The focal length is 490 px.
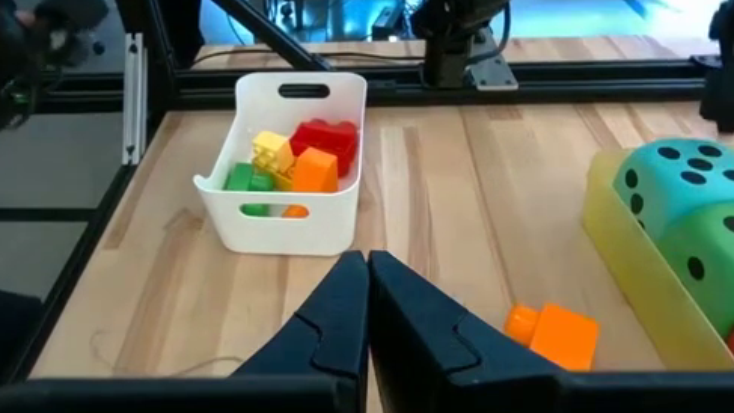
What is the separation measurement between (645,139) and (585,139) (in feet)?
0.213

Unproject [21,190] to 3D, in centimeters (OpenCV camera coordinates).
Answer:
(-128.7, -5.8, 171.7)

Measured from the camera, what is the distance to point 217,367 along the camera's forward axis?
14.13 inches

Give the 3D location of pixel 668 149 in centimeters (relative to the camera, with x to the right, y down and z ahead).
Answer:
(24.6, -4.7, 41.9)

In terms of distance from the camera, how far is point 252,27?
0.553 m

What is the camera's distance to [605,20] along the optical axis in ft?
9.047

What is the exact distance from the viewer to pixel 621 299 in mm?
410

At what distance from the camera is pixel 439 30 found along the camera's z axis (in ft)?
1.822

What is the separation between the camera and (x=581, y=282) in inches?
16.57

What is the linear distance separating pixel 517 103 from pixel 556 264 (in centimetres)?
25.9

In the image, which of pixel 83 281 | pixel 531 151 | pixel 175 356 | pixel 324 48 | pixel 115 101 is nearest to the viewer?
pixel 175 356

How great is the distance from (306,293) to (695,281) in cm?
28.0

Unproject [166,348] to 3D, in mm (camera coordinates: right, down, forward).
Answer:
(-155, 110, 368)

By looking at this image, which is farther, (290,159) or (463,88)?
(463,88)

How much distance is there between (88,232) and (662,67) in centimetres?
70.9

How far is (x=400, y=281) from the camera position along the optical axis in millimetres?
90

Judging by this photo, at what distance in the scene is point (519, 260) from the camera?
1.436 ft

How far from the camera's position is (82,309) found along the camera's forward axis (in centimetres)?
39.1

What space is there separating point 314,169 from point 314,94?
14.3cm

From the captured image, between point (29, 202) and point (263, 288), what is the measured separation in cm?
169.3

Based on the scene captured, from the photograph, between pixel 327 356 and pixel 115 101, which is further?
pixel 115 101

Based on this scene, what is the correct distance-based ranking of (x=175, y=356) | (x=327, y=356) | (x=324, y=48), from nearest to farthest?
(x=327, y=356)
(x=175, y=356)
(x=324, y=48)

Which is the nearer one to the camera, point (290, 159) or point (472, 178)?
point (290, 159)
